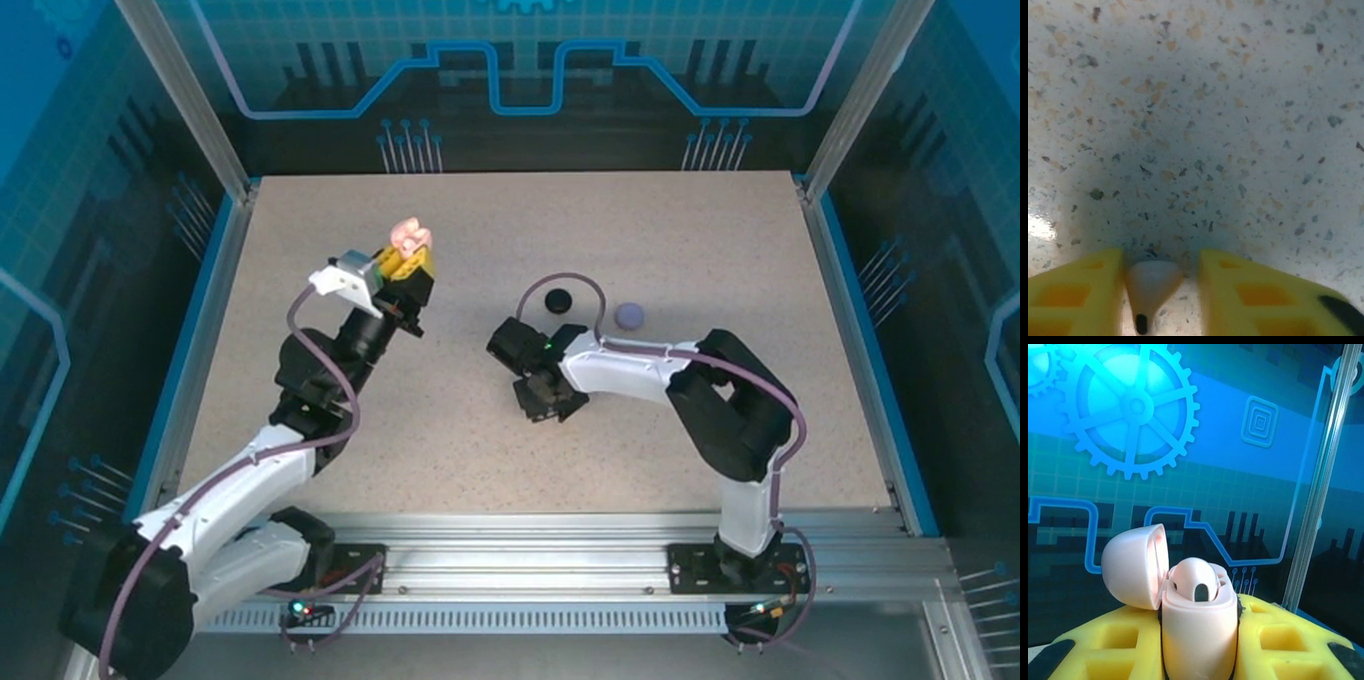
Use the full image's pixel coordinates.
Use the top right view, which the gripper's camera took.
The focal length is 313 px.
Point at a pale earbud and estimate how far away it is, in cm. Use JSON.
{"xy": [1153, 282], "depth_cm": 8.6}
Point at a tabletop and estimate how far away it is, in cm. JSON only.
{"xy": [1154, 73], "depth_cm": 8.2}
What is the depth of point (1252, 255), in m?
0.10
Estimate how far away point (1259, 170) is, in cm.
9.0
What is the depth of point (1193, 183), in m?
0.09
